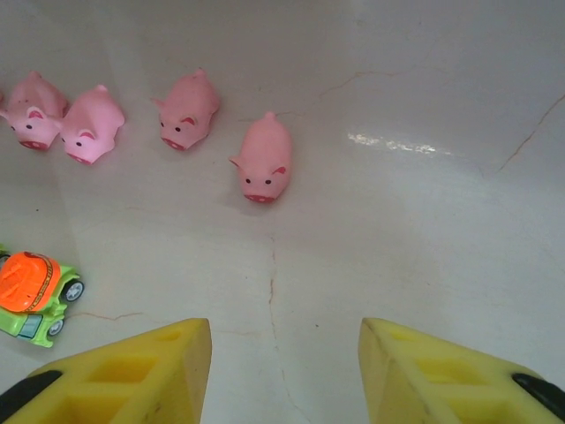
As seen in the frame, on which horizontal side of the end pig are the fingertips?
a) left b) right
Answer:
b
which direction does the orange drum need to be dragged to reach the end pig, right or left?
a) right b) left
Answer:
a
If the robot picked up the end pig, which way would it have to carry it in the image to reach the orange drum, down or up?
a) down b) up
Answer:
a
